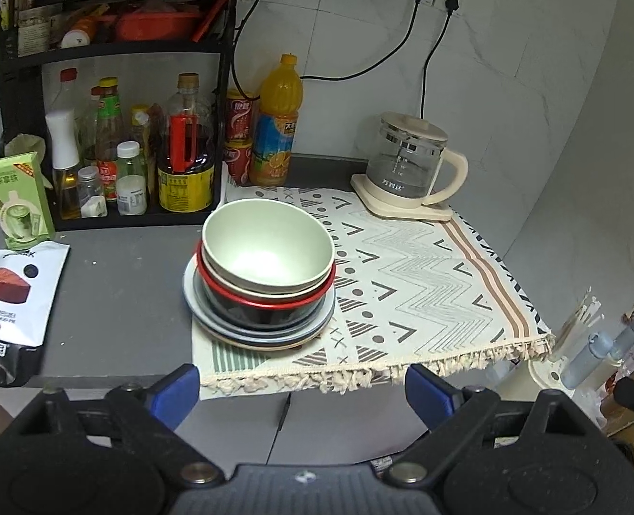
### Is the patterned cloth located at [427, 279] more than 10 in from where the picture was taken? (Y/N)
Y

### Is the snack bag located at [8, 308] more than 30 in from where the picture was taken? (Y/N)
N

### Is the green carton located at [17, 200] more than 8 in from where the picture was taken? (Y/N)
Y

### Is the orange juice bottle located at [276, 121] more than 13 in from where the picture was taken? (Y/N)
Y

